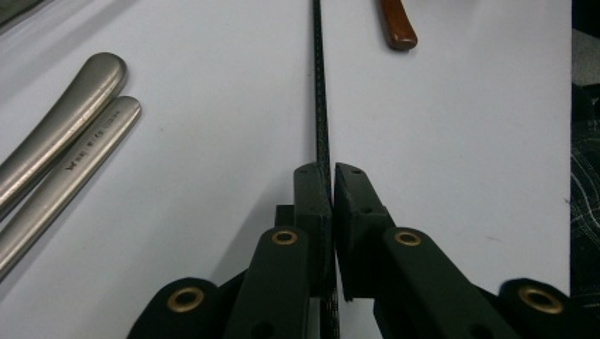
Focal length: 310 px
checking depth order, the point at column 143, row 239 or the point at column 115, row 82 nearer the camera?
Answer: Looks like the point at column 143, row 239.
checking depth order, the point at column 221, row 165 or the point at column 75, row 33 nearer the camera?
Answer: Looks like the point at column 221, row 165.
checking depth order, the point at column 374, row 44 or the point at column 231, row 75 nearer the camera?
Answer: Looks like the point at column 231, row 75.
please estimate depth for the point at column 495, row 211
I need it in metres.
Answer: The depth is 0.128m.
How far is it from the point at column 115, row 82 over to the point at column 495, row 211, in metres?
Answer: I get 0.170m.
